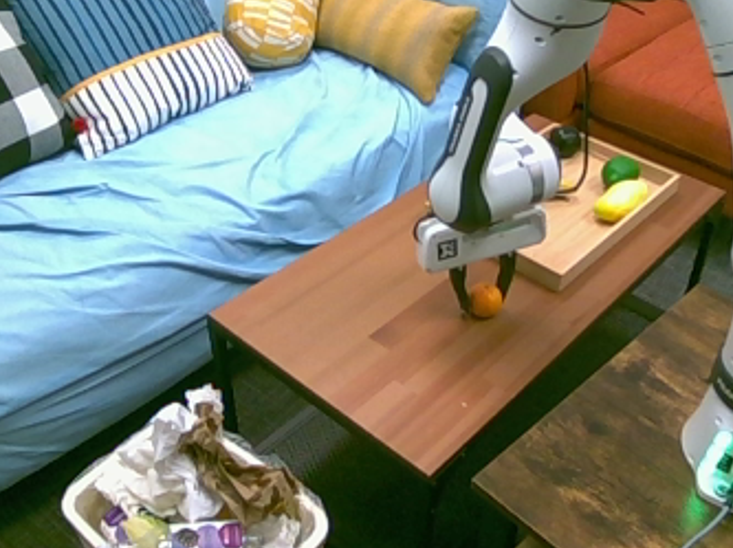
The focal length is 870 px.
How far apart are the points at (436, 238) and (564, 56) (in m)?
0.368
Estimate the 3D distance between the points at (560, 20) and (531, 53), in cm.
4.8
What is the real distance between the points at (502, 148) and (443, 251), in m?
0.267
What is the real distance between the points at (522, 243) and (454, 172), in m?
0.269
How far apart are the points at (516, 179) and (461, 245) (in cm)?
20.2
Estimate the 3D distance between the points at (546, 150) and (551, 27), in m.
0.213
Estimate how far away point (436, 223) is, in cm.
125.2
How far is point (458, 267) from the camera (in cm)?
129.3
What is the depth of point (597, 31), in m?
0.971
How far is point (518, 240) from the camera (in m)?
1.299
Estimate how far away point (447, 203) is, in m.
1.097
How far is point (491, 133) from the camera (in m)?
1.018
